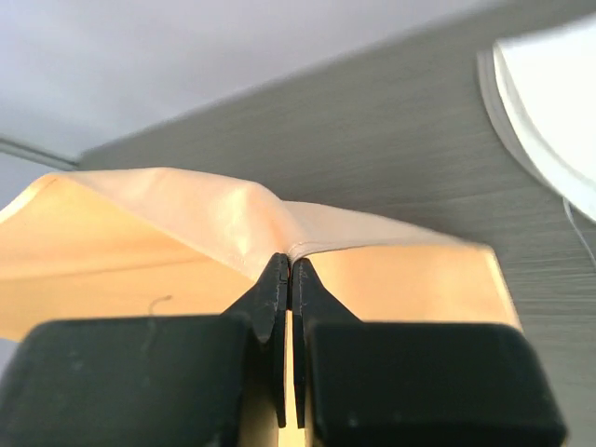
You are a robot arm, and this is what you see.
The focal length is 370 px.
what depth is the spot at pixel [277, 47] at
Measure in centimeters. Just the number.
44.1
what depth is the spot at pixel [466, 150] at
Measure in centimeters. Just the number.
36.6
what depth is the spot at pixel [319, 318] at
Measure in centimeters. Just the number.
8.5
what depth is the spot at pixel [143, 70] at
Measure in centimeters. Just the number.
49.4
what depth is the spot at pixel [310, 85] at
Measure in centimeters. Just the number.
49.7
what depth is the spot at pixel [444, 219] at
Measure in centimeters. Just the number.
36.3
